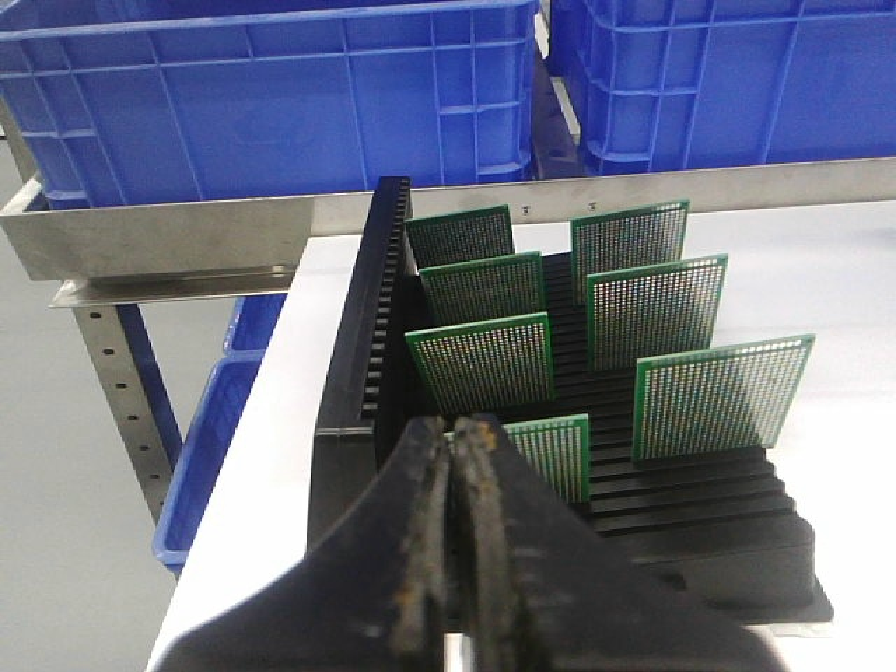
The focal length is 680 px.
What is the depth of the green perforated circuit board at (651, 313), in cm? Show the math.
True span ~ 6.3 cm
Edge pixels: (588, 323), (716, 304)
Apparent span = sqrt((716 - 588)**2 + (323 - 304)**2) = 129 px
Distance = focal length * true span / apparent span = 680 * 6.3 / 129 = 33.2 cm
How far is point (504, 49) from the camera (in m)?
0.51
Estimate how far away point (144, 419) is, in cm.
85.5
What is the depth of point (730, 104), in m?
0.55
